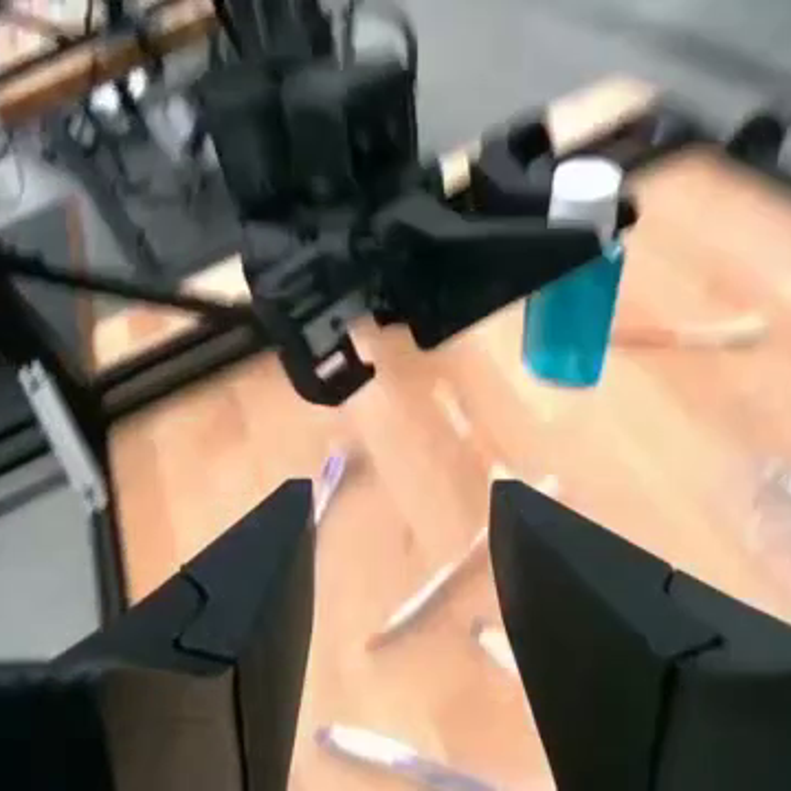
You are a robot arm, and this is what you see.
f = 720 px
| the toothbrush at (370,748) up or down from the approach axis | Down |
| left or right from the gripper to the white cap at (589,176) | Right |
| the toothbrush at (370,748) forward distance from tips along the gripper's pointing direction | 25.1 cm |
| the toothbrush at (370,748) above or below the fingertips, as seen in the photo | Below |
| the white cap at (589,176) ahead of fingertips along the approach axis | 17.0 cm |
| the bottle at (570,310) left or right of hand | Right |
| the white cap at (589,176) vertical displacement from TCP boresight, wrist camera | 3.8 cm up |
